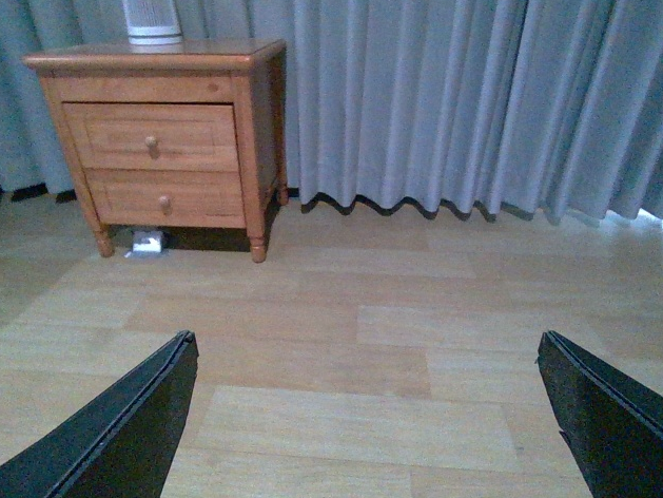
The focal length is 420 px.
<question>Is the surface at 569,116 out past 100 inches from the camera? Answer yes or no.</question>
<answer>no</answer>
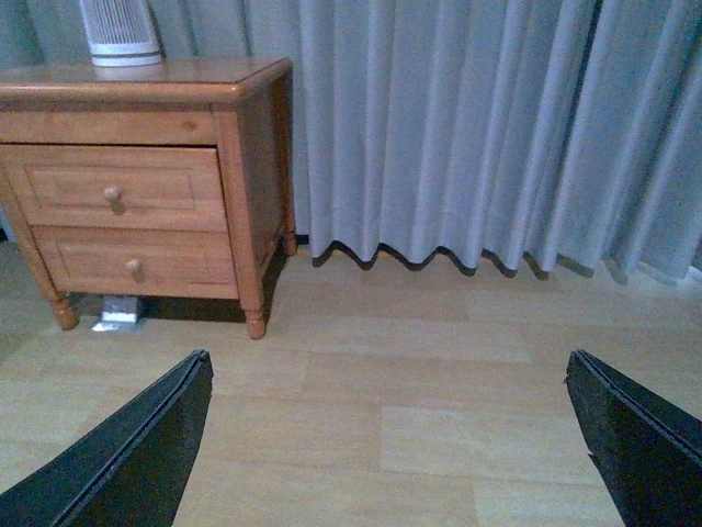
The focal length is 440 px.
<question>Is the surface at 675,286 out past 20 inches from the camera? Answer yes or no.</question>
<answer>yes</answer>
